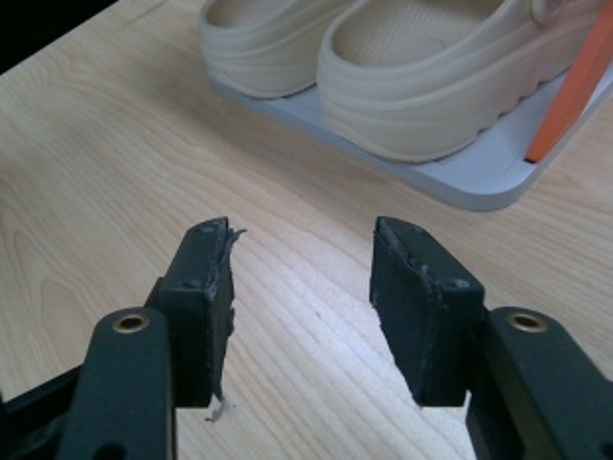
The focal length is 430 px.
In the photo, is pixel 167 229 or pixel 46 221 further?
pixel 46 221

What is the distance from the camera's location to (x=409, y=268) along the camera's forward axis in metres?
0.084

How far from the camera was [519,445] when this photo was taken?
6.5 cm

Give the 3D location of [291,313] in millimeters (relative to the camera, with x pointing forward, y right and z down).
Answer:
(199, -7, 39)

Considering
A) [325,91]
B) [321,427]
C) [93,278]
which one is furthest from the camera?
[93,278]

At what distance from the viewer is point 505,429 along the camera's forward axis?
68 millimetres

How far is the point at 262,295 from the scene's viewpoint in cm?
20.8

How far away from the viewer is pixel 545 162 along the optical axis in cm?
21.3

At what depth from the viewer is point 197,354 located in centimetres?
7.3

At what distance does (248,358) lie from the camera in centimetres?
19.0

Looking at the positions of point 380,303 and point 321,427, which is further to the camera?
point 321,427

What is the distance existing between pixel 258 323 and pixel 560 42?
202mm

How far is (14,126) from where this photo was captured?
361mm

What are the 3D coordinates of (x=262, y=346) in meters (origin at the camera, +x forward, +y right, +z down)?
(0.192, -0.020, 0.053)

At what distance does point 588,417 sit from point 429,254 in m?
0.038

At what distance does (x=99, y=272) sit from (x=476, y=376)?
221 millimetres

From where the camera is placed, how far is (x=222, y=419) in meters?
0.176

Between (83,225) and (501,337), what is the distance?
263 mm

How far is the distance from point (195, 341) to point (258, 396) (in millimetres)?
118

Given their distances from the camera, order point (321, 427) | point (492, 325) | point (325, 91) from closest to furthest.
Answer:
point (492, 325) < point (321, 427) < point (325, 91)

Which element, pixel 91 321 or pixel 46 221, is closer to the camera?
pixel 91 321

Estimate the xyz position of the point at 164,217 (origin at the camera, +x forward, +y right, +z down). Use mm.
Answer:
(254, -87, -8)

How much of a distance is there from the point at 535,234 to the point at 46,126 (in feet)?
1.217
